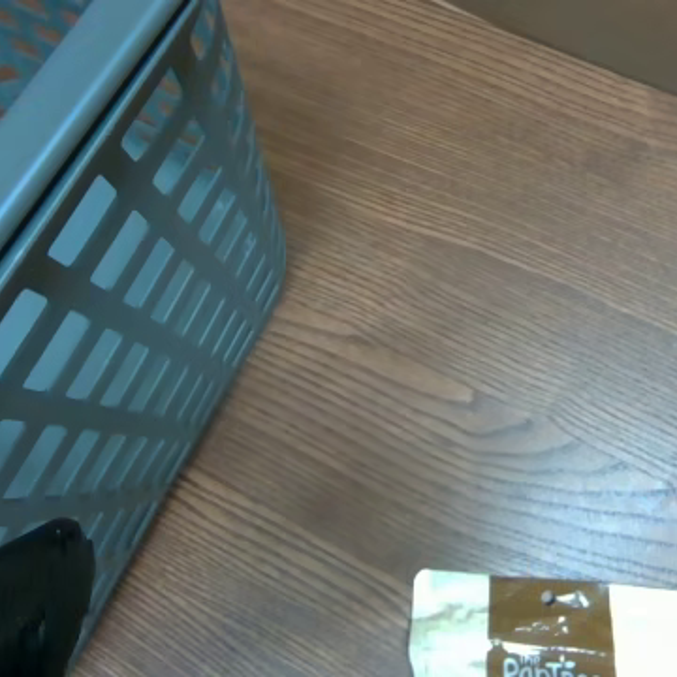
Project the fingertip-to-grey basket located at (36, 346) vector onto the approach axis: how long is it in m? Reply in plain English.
The axial distance from the jaws to the grey basket located at (36, 346) is 0.077 metres.

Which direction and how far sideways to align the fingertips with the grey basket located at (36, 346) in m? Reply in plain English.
Taken left-right from the claw, the grey basket located at (36, 346) is located 0.101 metres left.

